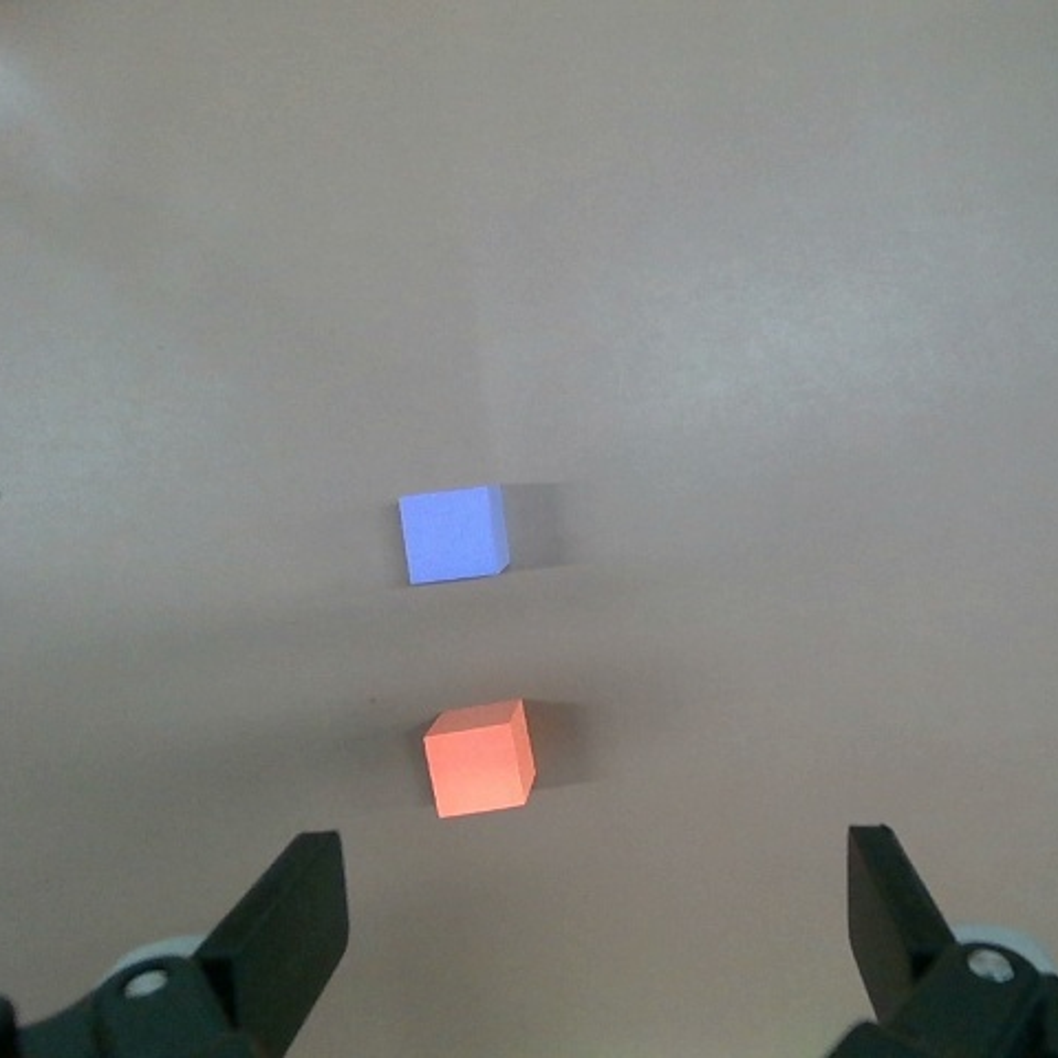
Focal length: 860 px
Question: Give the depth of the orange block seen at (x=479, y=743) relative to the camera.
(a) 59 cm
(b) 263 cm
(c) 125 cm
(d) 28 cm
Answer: a

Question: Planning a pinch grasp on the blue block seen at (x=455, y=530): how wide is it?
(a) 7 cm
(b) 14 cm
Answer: a

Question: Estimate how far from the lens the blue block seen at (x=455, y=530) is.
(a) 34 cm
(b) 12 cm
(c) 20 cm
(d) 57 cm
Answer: d

